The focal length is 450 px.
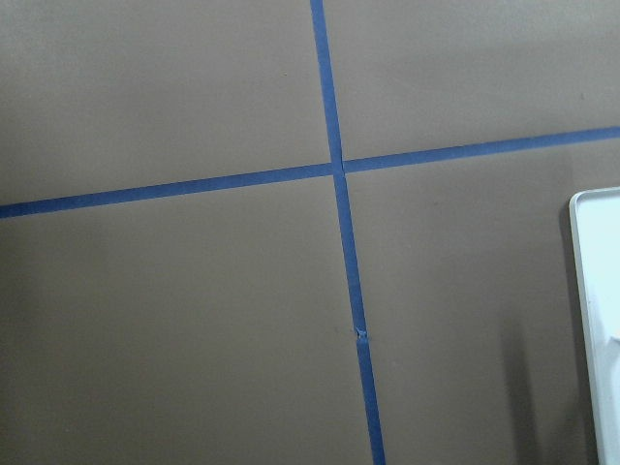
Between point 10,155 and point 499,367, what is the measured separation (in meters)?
0.423

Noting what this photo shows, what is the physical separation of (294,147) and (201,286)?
132mm

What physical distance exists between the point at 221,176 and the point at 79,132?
116 mm

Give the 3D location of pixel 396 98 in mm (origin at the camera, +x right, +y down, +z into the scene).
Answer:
(69, -110, 363)

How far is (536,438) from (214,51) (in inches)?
15.92

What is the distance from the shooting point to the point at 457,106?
0.365 metres

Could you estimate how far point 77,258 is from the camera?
353mm

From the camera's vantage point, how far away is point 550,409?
36.4 cm

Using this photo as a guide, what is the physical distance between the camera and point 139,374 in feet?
1.160

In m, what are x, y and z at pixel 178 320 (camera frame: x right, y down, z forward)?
(-0.104, 0.067, 0.355)

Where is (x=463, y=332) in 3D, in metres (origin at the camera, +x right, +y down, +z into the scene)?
(0.123, 0.079, 0.363)

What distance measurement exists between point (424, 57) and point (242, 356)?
0.280 metres

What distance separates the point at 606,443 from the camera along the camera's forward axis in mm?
364

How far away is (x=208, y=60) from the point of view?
358 millimetres

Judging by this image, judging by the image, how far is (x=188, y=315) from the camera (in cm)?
35.6

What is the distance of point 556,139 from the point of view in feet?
1.204

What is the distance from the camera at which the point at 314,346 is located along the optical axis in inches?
14.13

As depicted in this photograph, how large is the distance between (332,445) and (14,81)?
0.382 m
